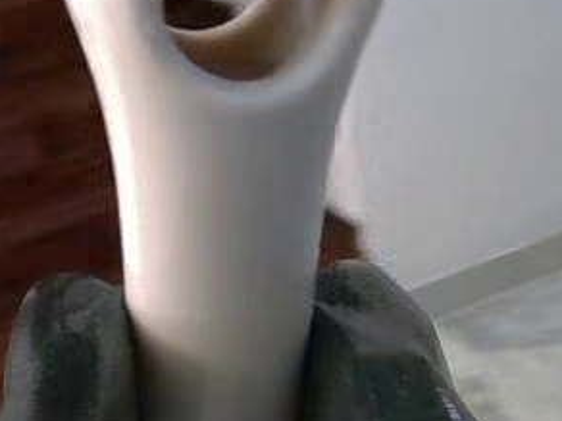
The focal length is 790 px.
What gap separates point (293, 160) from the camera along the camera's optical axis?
7.0 centimetres

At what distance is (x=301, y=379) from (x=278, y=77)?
1.37 inches

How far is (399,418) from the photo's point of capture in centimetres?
7.0

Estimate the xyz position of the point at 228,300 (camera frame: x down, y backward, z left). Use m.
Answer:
(0.009, -0.075, 0.005)

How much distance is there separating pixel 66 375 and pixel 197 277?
0.050 ft

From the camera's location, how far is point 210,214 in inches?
2.75

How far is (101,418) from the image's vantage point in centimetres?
6.6

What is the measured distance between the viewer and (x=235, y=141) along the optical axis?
0.219 feet

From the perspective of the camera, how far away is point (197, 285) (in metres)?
0.074

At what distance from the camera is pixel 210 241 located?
7.1cm

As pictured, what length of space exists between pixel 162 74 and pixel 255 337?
2.9cm

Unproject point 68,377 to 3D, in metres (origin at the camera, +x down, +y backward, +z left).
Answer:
(0.015, -0.068, 0.019)

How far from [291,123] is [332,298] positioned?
0.094 feet

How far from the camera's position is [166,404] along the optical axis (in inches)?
3.27

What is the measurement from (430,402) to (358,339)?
1.1cm

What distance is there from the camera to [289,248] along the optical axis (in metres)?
0.075

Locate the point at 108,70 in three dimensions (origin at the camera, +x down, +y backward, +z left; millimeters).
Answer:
(-12, -65, 14)
